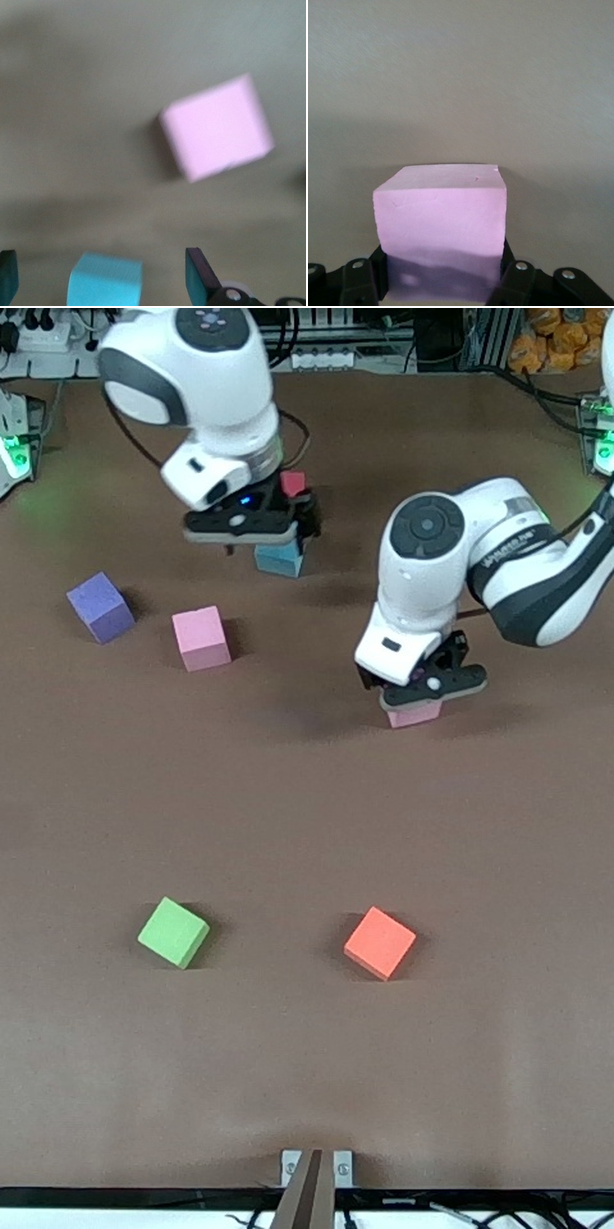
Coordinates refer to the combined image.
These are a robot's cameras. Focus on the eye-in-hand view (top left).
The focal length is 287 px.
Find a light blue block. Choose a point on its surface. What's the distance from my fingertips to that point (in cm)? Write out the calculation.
Where the fingertips would meet: at (102, 252), depth: about 16.4 cm
Light blue block: at (103, 289), depth: about 22.1 cm
Ahead = object depth - fingertip depth = 22.1 - 16.4 = 5.7 cm
Right of the fingertips: about -0.3 cm
Down from the fingertips: about 5.0 cm
Distance = sqrt(ahead^2 + right^2 + down^2) = sqrt(5.7^2 + (-0.3)^2 + 5.0^2) = 7.6 cm
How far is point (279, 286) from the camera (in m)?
0.281
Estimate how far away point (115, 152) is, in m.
0.280
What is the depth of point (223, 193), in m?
0.276
